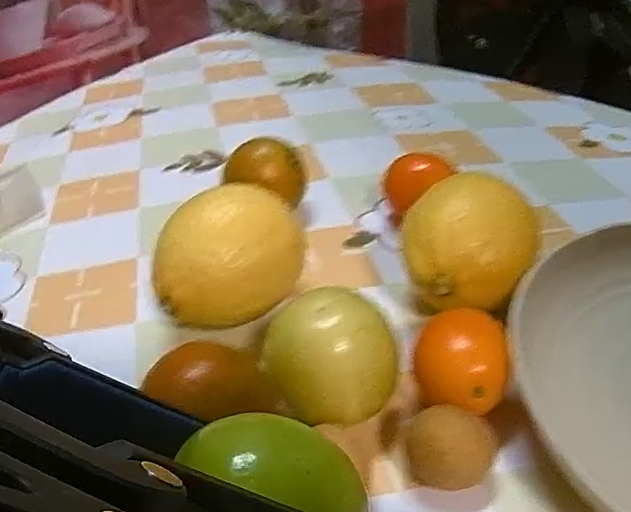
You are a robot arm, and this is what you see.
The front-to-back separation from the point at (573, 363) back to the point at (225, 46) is 443 mm.
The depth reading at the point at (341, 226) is 343 mm.
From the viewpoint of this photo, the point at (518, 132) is 444 mm away.
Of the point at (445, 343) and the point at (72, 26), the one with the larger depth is the point at (72, 26).
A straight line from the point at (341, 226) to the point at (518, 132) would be 179 mm long.
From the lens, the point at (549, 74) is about 1270 mm away.
